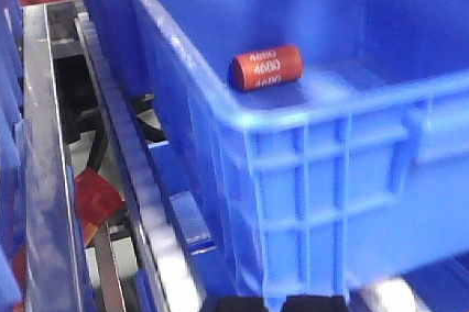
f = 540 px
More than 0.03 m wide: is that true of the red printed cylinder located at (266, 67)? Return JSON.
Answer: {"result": true}
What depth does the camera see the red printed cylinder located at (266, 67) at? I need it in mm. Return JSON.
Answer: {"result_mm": 668}
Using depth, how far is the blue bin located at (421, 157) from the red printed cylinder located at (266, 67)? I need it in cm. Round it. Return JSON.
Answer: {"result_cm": 37}
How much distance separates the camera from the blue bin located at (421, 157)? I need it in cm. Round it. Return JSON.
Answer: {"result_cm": 33}
